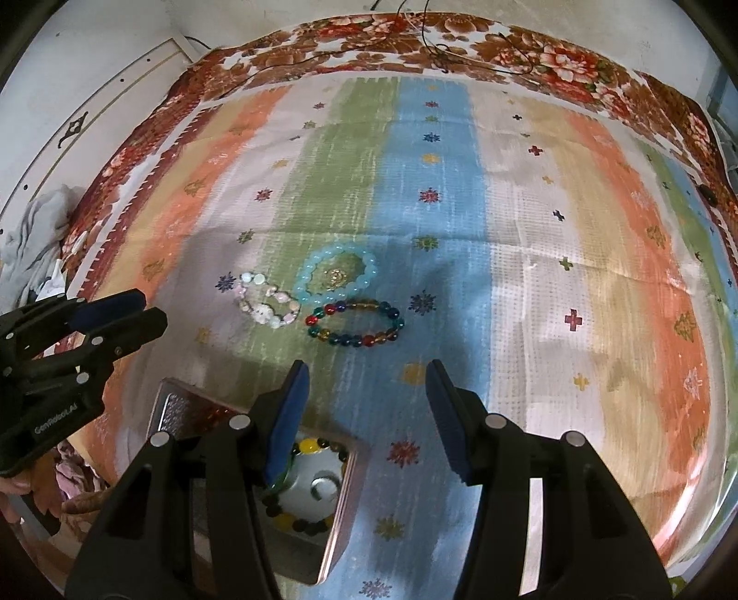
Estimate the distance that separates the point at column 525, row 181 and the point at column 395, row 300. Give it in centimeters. approximately 21 cm
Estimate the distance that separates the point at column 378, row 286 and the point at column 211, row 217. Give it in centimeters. approximately 23 cm
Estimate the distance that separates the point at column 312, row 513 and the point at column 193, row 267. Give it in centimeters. approximately 27 cm
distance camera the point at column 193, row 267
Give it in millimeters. approximately 272 mm
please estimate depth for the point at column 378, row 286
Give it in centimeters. approximately 24 cm
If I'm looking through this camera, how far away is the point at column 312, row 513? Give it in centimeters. approximately 16 cm
